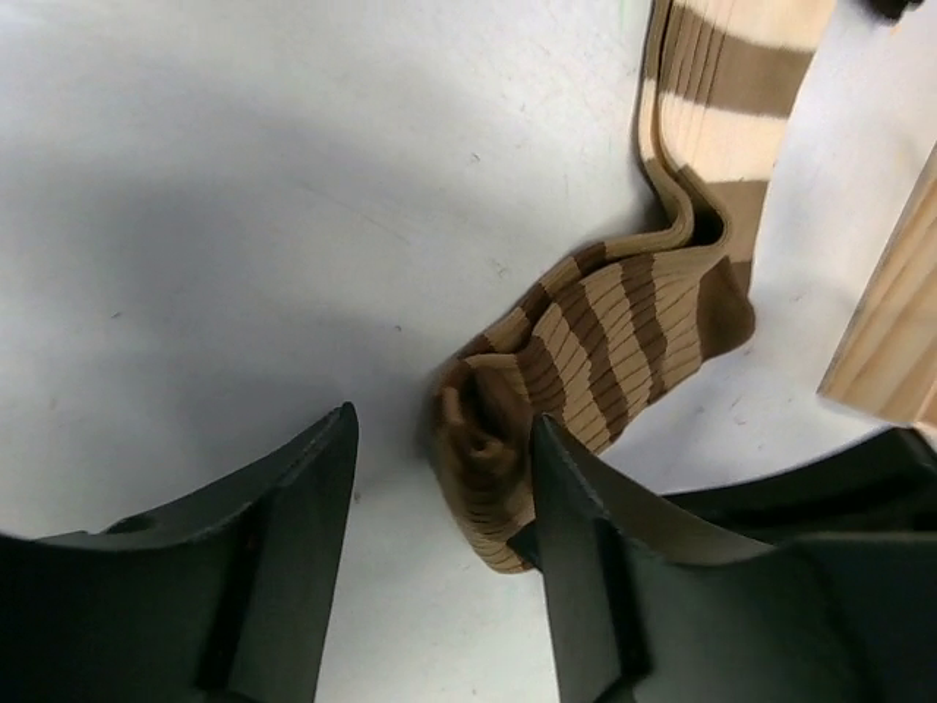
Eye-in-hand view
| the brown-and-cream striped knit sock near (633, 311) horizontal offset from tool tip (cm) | right by 6.2 |
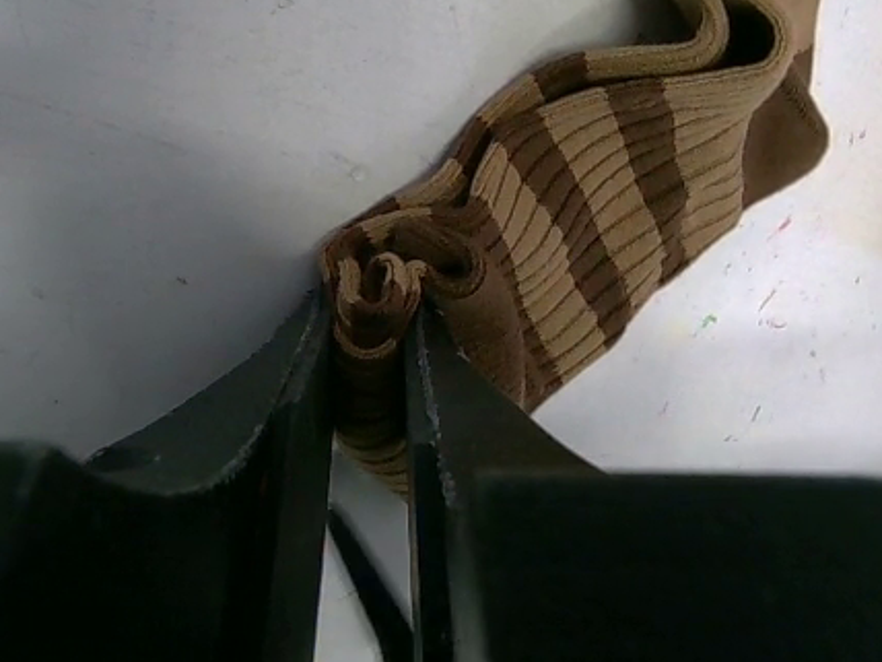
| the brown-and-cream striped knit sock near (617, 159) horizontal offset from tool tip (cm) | right by 5.0 |
